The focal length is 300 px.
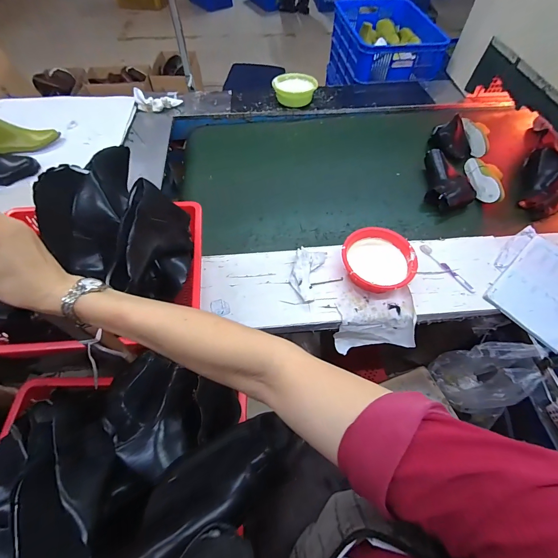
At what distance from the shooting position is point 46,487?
397mm

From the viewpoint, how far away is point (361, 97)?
55.25 inches

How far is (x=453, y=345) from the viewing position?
1334 millimetres

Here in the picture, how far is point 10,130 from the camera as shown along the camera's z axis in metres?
1.036

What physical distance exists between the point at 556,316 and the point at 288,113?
3.897 feet

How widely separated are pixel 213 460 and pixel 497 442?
30.0cm

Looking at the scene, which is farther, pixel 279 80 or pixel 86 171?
pixel 279 80

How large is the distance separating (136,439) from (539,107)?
1517mm

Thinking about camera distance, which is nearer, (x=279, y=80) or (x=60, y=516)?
(x=60, y=516)

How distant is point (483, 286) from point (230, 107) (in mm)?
1206

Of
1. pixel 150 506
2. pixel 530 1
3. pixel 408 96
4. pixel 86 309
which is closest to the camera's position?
pixel 86 309

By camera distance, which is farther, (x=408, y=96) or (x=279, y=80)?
(x=408, y=96)

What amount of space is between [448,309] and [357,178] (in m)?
0.605

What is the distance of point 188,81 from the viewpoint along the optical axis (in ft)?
4.580

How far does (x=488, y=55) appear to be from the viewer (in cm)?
120.9

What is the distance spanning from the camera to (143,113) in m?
1.277

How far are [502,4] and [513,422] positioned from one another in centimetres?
155.3

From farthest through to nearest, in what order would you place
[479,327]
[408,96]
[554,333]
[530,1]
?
[408,96] → [530,1] → [479,327] → [554,333]

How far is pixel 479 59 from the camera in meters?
1.253

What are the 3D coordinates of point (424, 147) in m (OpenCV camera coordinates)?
(0.594, -0.536, 1.213)

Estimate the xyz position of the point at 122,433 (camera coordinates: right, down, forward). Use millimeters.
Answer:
(-260, 257, 494)

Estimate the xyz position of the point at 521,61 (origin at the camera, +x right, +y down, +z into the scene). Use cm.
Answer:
(87.2, -78.2, 107.1)

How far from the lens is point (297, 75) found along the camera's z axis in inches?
52.04
